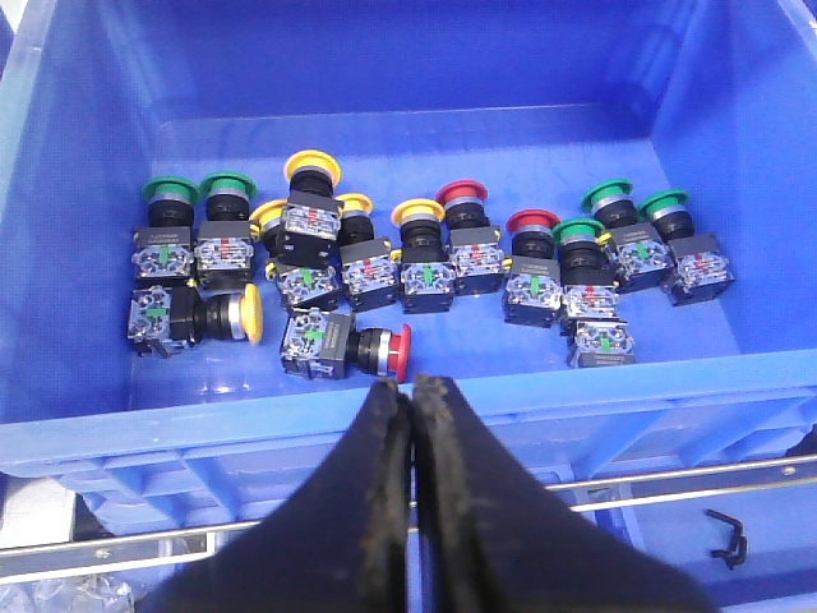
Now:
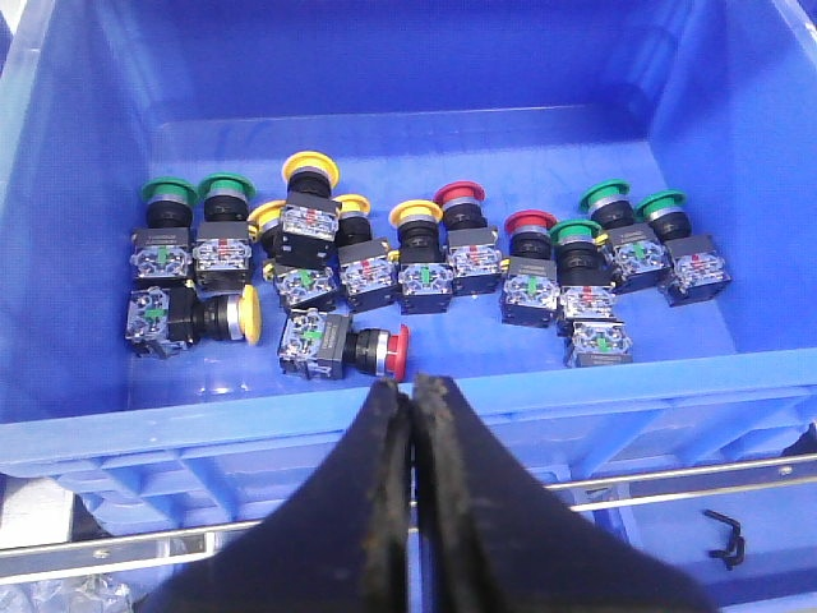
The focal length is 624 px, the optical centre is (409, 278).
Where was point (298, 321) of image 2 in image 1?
[300, 320]
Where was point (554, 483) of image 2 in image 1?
[556, 483]
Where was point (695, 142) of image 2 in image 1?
[698, 141]
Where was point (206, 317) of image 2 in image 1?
[208, 316]
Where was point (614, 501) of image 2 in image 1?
[616, 501]
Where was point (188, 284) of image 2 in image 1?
[190, 283]
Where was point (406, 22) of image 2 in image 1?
[408, 20]
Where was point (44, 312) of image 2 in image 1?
[45, 311]
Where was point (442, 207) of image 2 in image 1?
[444, 206]
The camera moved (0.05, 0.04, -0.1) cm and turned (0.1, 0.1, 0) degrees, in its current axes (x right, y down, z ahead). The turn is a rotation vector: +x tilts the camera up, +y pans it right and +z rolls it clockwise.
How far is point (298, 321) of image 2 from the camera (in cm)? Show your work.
Same point in image 1: (300, 320)
Lens distortion: small
With the camera's turn undone = (300, 320) rotated by (-0.1, -0.1, 0) degrees = (299, 321)
Parallax in x = 299 - 298 = 1 px, too small to triangulate
Depth by eye ~ 38.8 cm
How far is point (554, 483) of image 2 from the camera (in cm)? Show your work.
Same point in image 1: (556, 483)
Lens distortion: small
With the camera's turn undone = (556, 483) rotated by (-0.1, -0.1, 0) degrees = (555, 484)
Parallax in x = 555 - 554 = 1 px, too small to triangulate
Depth by eye ~ 36.4 cm
